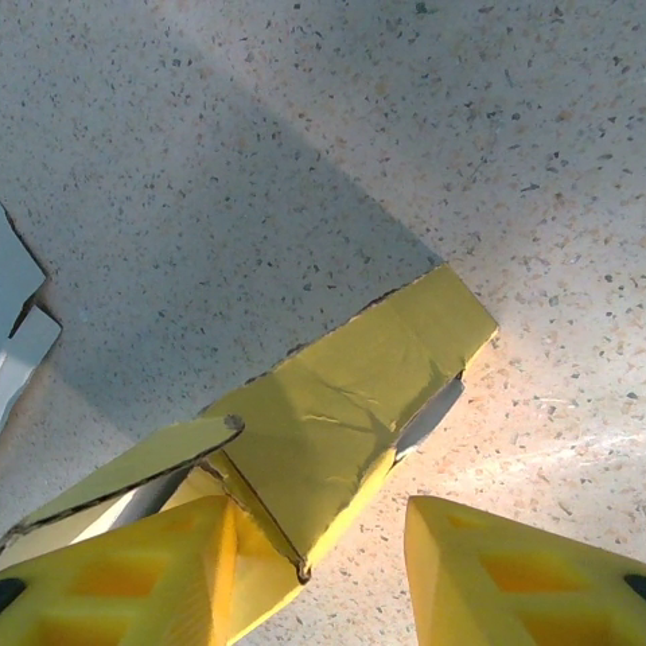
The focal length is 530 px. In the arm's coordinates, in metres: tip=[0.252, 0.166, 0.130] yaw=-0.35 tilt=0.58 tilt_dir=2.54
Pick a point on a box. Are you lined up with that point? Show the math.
Box: pixel (351, 390)
Going straight down, the gripper lands at: (320, 524)
Offset right in the image ≈ -0.010 m (as if seen from straight overhead; perspective puts the point's pixel right of the landing spot)
Offset up in the image ≈ 0.011 m
Image right, in the arm's axes = (cos(yaw), sin(yaw)) = (cos(-0.35), sin(-0.35)) = (0.939, -0.343)
Image up, in the arm's axes = (-sin(yaw), cos(yaw)) = (0.343, 0.939)
Move = offset right × image right + offset up × image up = -0.010 × (0.939, -0.343) + 0.011 × (0.343, 0.939) = (-0.006, 0.014) m
New position = tip + move = (0.252, 0.166) + (-0.006, 0.014) = (0.246, 0.180) m
Distance to move = √((-0.006)² + 0.014²) = 0.015 m
Lined up (within 0.02 m)? 0.015 < 0.02, so yes
